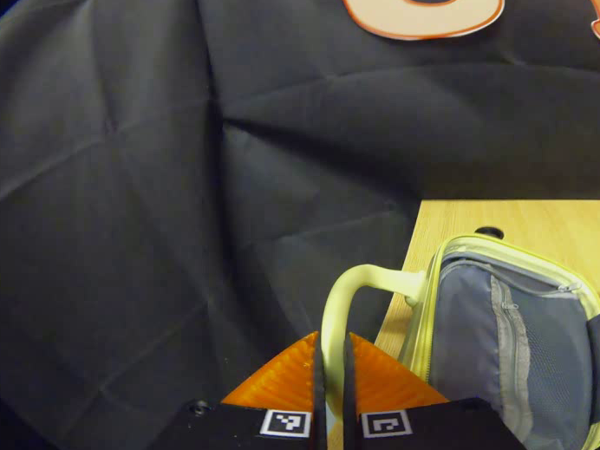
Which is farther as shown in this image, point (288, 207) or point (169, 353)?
point (288, 207)

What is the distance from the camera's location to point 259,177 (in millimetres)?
652

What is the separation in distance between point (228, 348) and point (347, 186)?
527 millimetres

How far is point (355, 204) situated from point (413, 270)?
290 millimetres

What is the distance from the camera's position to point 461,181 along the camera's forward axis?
52.2 cm

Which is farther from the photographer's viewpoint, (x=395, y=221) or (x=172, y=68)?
(x=395, y=221)

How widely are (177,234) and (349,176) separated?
405 millimetres

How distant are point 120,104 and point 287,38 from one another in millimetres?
356

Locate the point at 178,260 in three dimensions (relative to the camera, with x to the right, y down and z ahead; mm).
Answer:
(-244, 81, 513)

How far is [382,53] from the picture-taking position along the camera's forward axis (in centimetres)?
39.7

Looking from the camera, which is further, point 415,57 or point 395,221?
point 395,221

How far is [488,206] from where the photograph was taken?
51.4cm

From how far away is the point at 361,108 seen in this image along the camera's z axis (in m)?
0.496

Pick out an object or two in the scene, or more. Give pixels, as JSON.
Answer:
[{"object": "pale yellow suitcase", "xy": [506, 341]}]

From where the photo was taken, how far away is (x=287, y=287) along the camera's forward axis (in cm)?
76.5

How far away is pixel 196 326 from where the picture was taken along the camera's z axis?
53.4 centimetres

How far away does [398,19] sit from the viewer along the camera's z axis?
33.2cm

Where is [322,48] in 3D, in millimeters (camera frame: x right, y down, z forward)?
(32, -383, 431)
